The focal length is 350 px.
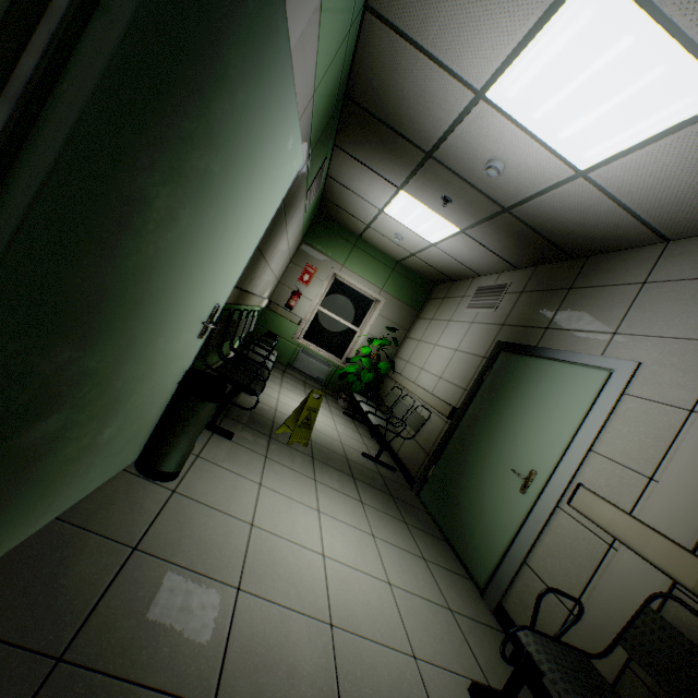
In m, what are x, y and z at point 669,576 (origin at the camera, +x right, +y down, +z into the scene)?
(1.68, 1.19, 1.83)

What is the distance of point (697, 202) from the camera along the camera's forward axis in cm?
242

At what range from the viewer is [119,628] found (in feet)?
3.98

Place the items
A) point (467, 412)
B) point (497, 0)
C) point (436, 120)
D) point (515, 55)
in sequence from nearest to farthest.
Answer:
point (497, 0), point (515, 55), point (436, 120), point (467, 412)

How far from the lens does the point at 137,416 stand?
171 centimetres

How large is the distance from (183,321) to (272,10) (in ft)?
3.87

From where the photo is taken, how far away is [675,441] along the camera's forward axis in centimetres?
215

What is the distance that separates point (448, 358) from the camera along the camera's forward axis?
5.44m

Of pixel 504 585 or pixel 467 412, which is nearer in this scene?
pixel 504 585

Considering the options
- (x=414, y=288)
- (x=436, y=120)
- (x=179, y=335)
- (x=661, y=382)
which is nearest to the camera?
(x=179, y=335)

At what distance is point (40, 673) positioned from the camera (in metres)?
1.00

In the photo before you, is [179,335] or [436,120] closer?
[179,335]

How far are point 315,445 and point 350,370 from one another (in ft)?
9.47

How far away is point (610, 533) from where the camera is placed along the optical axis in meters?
2.18

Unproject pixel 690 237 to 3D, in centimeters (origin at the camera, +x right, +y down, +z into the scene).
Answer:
(270, -88, 276)

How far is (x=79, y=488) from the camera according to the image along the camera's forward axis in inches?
59.3

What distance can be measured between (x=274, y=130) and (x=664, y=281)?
3131 mm

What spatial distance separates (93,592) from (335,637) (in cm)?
107

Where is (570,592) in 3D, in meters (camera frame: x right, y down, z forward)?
(1.43, 1.57, 2.25)

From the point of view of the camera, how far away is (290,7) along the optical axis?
1.33m

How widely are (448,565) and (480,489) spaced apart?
29.9 inches

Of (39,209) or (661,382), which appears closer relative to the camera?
(39,209)

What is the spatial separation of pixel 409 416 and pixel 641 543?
3.42 metres
